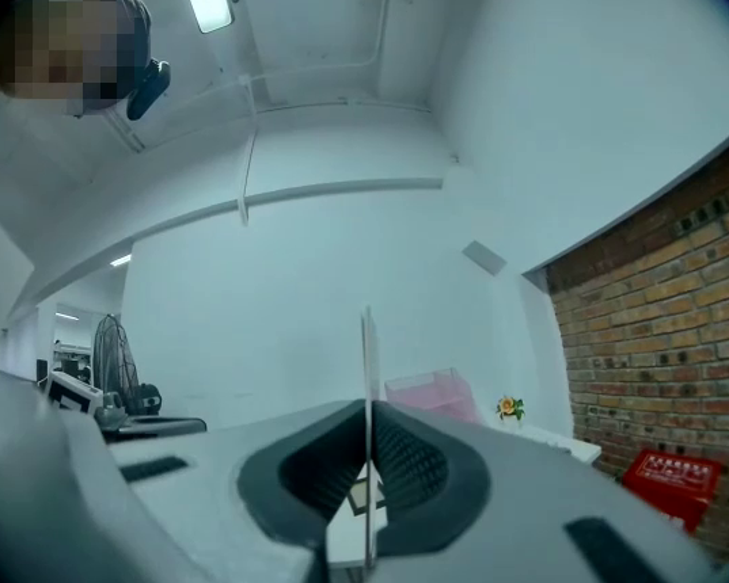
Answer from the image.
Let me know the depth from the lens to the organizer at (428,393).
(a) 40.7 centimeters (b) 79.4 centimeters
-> (b)
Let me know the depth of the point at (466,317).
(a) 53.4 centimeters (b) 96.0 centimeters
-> (b)
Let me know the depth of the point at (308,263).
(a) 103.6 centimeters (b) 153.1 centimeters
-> (a)
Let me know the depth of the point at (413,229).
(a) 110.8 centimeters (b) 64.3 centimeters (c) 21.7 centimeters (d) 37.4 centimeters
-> (a)
